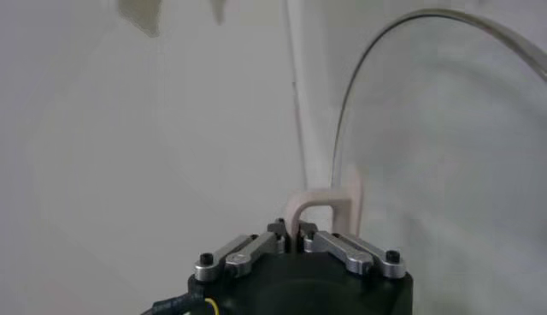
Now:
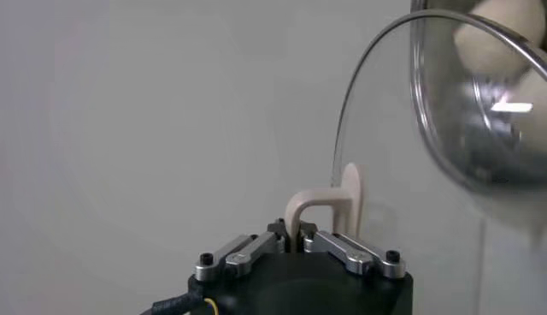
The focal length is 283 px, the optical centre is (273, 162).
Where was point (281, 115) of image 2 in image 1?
[55, 41]
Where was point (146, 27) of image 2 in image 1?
out of view
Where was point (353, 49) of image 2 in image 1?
out of view
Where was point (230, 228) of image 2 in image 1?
[20, 189]
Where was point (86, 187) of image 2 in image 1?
out of view
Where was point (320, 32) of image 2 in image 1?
out of view
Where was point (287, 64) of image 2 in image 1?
out of view
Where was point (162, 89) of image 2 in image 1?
out of view
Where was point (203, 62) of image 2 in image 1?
out of view
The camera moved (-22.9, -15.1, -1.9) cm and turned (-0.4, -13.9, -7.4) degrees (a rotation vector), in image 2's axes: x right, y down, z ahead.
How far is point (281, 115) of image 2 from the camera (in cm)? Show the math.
In image 1: (55, 41)
Lens distortion: small
Corrected for the turn = (55, 41) rotated by (0.4, 13.9, 7.4) degrees = (162, 35)
Disparity in x = 162 - 281 = -119 px
Pixels from centre = 162 - 273 = -111 px
Depth = (focal length * move right - pixels from centre * move ahead) / disparity = (283 * (-22.9) - (-111) * (-1.9)) / (-119) = (-6480.7 - 210.9) / (-119) = -6691.6 / (-119) = 56.2 cm
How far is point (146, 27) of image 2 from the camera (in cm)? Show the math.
In image 1: out of view, so can't triangulate
Depth by eye ≈ 56.4 cm
